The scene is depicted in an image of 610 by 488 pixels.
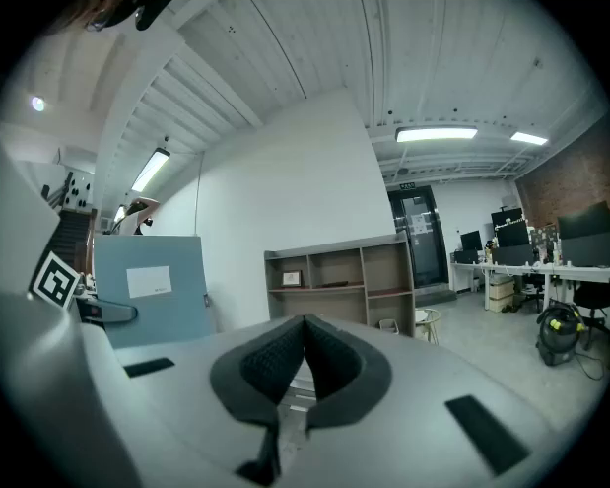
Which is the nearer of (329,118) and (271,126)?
(329,118)

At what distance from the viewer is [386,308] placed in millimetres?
788

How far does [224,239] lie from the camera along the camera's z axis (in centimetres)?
130.6

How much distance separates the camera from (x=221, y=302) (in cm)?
126.8

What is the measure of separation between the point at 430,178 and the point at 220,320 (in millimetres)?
4422

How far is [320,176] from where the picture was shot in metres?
1.03

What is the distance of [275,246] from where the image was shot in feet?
3.63

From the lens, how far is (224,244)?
130.0 centimetres

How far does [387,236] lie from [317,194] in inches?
21.43

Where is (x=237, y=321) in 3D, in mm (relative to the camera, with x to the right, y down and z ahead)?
(-603, 703, 1186)

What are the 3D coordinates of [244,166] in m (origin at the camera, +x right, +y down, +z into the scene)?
(-0.589, -0.765, 1.302)

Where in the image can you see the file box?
(152,289)

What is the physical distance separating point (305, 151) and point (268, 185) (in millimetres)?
413

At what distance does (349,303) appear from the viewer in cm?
87.8

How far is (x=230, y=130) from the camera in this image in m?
1.43

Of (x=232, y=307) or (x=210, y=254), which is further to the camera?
(x=210, y=254)

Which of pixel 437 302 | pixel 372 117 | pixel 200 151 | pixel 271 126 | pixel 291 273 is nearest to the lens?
pixel 291 273

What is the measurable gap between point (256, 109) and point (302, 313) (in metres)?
1.99
